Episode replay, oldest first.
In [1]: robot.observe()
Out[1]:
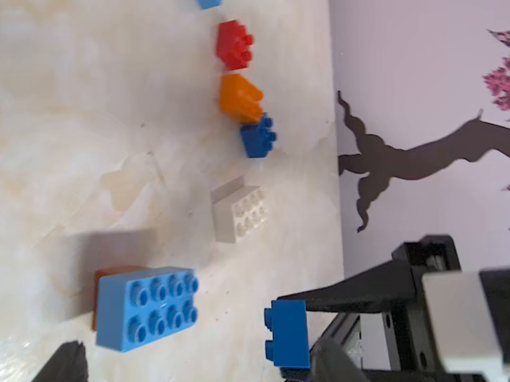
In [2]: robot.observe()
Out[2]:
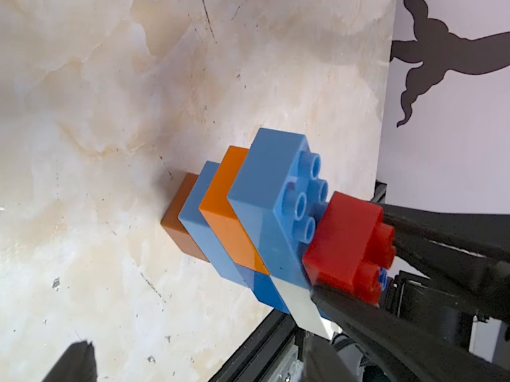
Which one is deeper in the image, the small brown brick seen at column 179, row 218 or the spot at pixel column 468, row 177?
spot at pixel column 468, row 177
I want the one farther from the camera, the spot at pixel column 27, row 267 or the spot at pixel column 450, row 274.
spot at pixel column 450, row 274
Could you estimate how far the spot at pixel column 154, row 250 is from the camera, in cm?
20.6
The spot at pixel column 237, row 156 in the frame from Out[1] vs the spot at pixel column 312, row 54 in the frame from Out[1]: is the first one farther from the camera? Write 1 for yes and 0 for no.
0
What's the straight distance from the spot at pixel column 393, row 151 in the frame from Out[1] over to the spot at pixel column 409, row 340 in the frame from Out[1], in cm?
53.1
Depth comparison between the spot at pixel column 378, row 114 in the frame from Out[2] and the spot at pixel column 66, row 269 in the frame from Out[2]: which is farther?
spot at pixel column 378, row 114 in the frame from Out[2]
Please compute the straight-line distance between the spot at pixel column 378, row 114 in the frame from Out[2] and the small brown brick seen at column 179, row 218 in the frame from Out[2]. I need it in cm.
50.0
